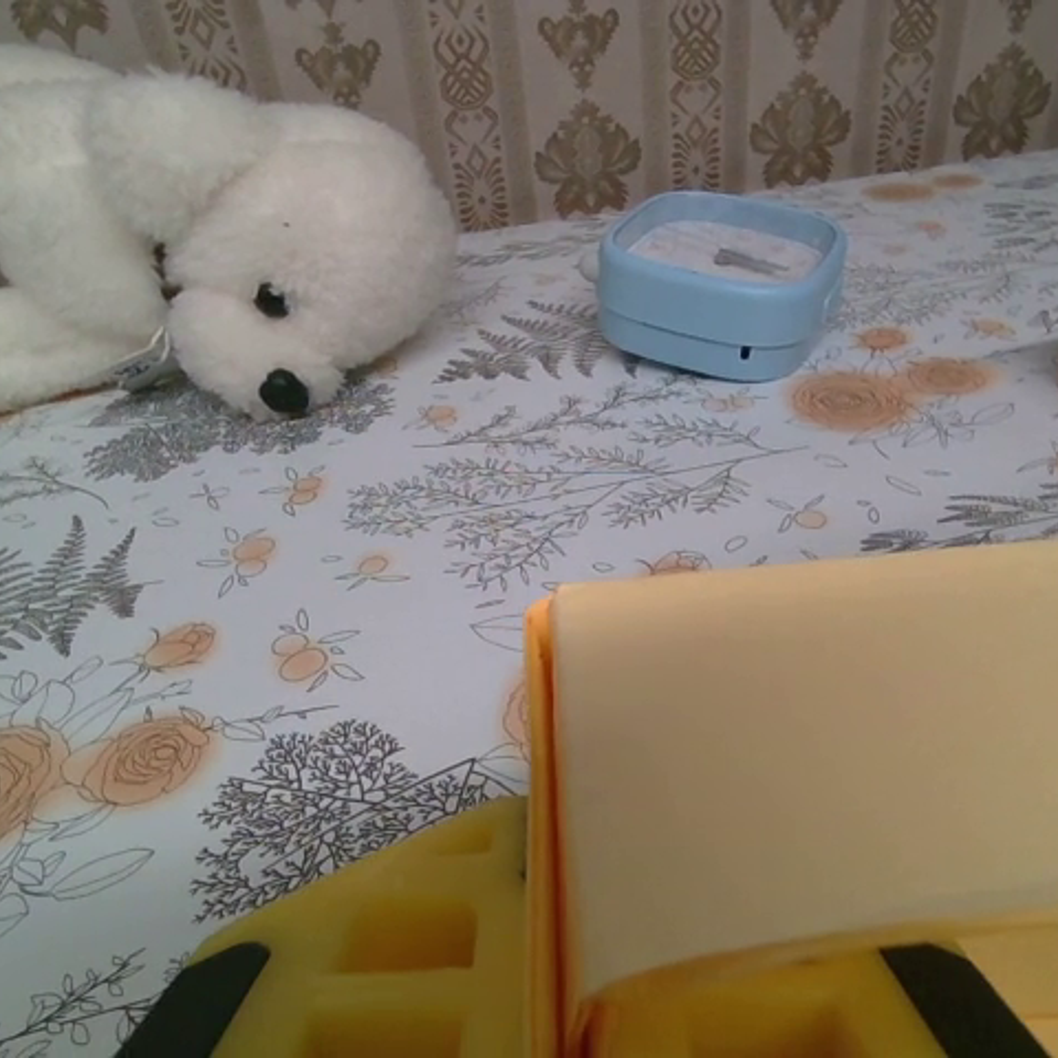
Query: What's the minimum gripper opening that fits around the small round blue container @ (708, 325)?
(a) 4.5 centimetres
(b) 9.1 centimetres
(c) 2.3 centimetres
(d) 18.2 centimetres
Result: b
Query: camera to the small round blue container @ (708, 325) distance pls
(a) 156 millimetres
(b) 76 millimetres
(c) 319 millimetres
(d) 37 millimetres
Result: c
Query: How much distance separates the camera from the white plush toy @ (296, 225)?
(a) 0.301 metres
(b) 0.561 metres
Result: a
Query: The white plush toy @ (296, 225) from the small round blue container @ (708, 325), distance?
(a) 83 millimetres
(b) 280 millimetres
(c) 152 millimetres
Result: c
